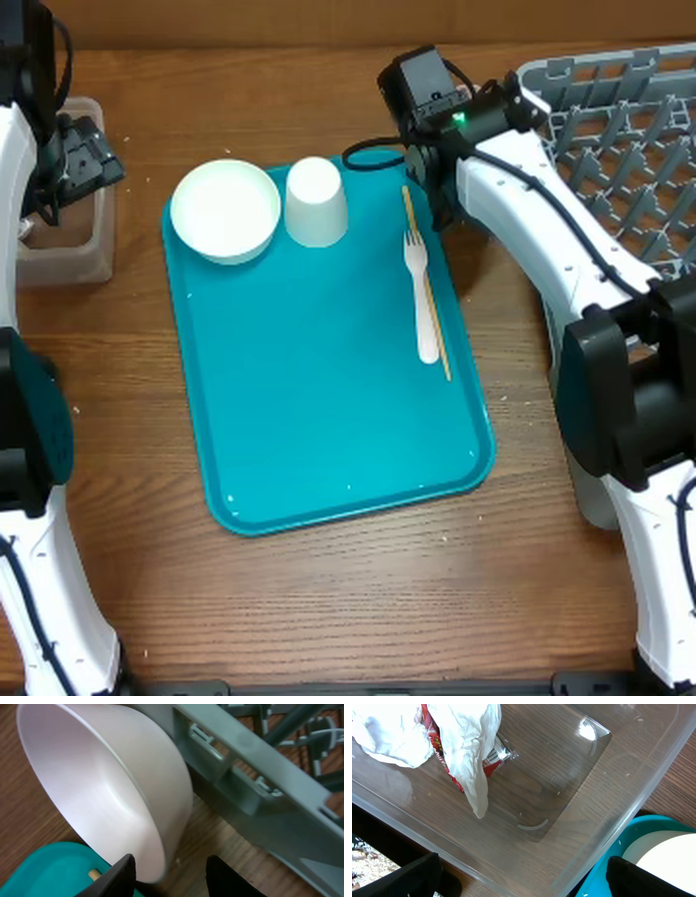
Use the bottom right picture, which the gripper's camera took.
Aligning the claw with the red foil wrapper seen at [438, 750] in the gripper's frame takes 8.6 cm to the left and 4.2 cm up.
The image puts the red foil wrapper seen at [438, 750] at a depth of 17.4 cm.
